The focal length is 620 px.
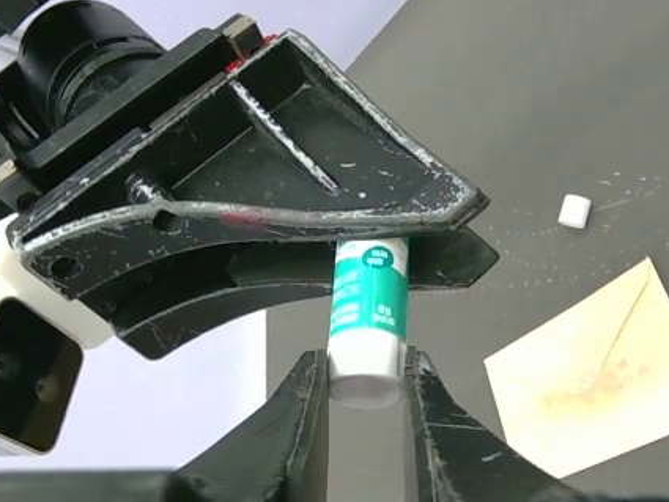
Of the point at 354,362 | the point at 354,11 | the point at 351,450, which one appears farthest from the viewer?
the point at 354,11

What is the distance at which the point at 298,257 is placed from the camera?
19.1cm

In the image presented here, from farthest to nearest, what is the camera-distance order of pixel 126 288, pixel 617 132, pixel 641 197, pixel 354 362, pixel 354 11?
pixel 354 11 > pixel 617 132 > pixel 641 197 > pixel 126 288 > pixel 354 362

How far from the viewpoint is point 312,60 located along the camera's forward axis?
0.592 ft

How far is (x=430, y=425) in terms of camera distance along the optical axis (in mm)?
99

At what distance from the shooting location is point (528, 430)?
455 millimetres

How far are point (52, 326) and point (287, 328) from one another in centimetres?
62.3

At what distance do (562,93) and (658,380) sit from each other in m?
0.257

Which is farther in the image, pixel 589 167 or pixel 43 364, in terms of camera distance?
pixel 589 167

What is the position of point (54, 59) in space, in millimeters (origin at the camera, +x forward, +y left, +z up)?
(237, 104, 71)

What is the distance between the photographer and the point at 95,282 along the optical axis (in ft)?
0.583

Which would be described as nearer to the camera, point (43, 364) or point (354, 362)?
point (354, 362)

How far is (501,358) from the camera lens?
49.6cm

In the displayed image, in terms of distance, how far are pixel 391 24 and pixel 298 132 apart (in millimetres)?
676

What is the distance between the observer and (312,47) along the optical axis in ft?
0.592

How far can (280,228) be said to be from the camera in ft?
0.529

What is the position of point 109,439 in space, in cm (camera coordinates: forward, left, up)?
(71.8, 26.3, -22.1)

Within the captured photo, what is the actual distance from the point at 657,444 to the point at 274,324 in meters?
0.569

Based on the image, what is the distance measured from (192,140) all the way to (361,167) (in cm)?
5.1

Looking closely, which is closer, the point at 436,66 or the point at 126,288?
the point at 126,288

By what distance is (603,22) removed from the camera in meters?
0.503

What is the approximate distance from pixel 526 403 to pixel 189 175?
366 millimetres

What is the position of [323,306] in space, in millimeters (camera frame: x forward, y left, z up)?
(758, 13, -68)
